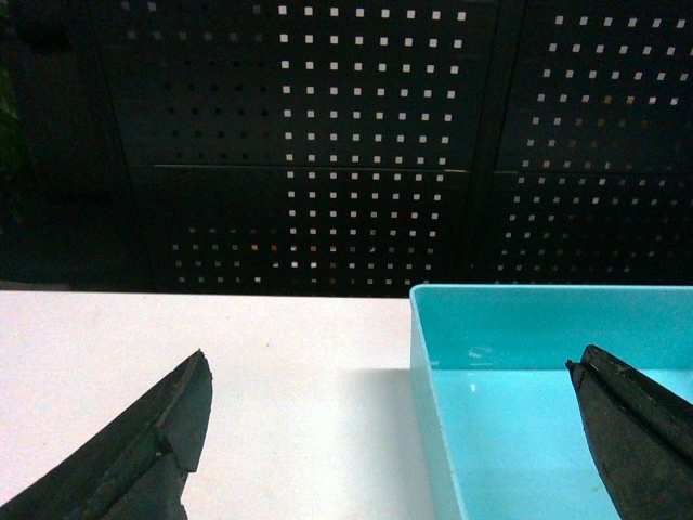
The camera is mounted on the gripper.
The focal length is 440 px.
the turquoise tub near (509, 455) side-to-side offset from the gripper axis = Right 11 centimetres.
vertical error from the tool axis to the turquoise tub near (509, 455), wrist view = Down 24 centimetres.
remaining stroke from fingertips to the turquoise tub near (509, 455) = 15 centimetres.
